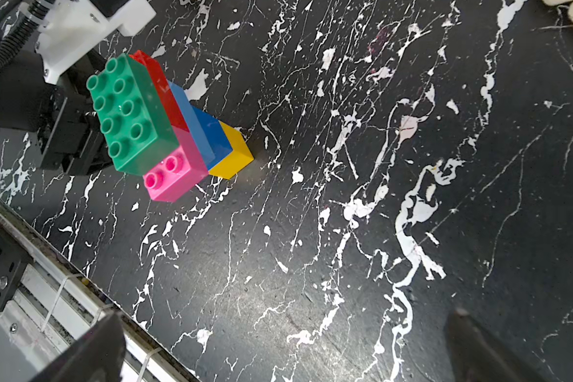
Suppose the photo fades out column by column, beginning on the left. Is the pink brick @ [179, 171] gone before the middle of the picture?
(A) yes (B) no
A
To move the pink brick @ [179, 171] toward the frame edge it is already nearest, should the wrist yaw right or left?
(A) left (B) right
B
